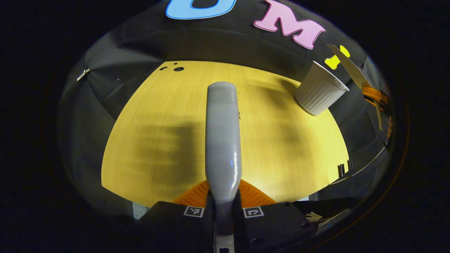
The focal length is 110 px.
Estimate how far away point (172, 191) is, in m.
0.19
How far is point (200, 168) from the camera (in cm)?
23.4
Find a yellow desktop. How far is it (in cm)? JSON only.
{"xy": [158, 147], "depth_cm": 23.9}
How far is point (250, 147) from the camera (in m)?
0.29
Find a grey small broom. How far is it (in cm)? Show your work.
Pixel: (222, 140)
Edge pixels: (205, 168), (241, 166)
Apparent size = √((241 - 205)² + (168 - 166)²) = 36 px
Actual size ≈ 3.5 cm
Distance from the camera = focal length × actual size / apparent size = 110 × 3.5 / 36 = 10.7 cm
